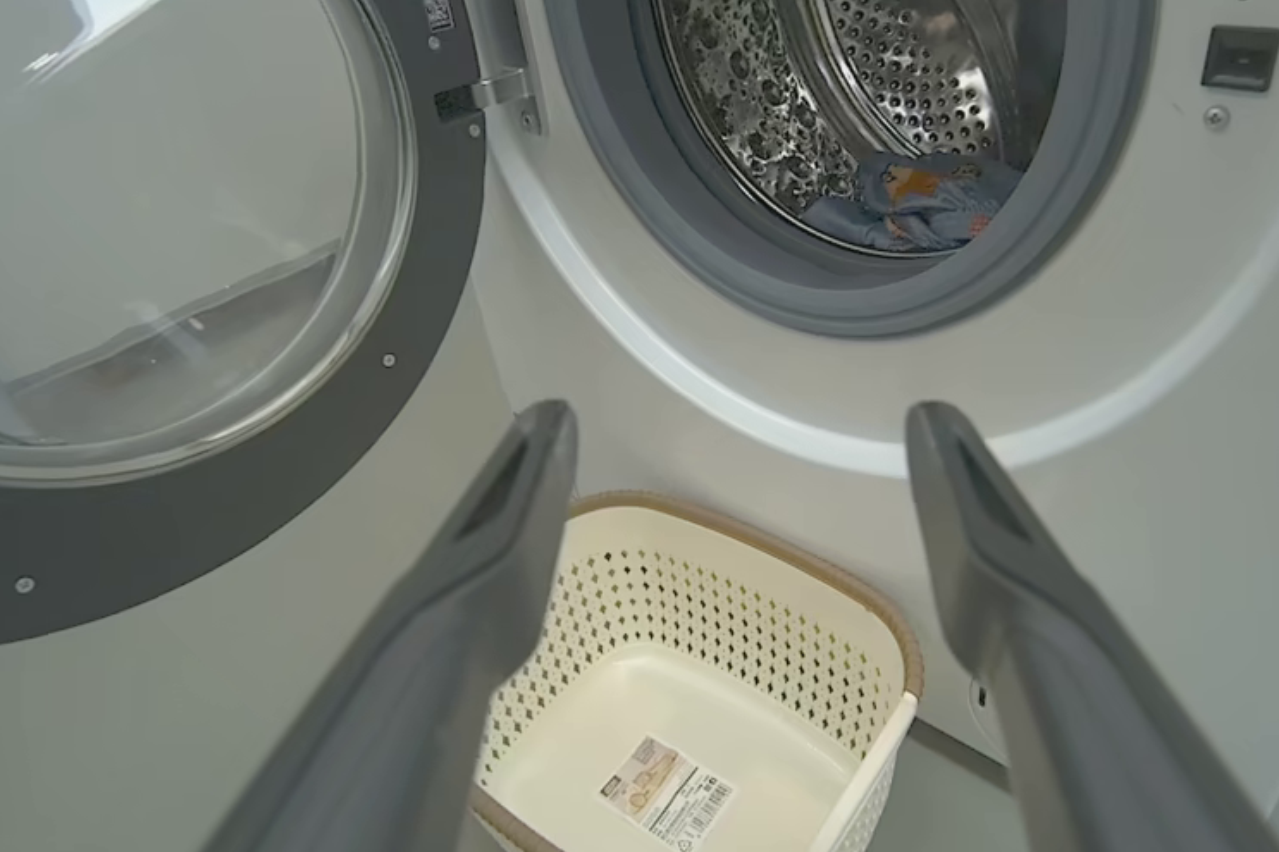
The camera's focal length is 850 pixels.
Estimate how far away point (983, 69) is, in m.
0.68
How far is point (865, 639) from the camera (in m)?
0.50
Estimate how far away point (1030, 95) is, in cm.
65.9
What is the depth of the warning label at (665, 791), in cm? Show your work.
True span ~ 7.1 cm
Opposite edges: (623, 762), (713, 825)
Span in the image = sqrt((713 - 623)**2 + (825 - 762)**2) = 110 px
Depth = focal length * true span / span in the image = 850 * 7.1 / 110 = 54.9 cm
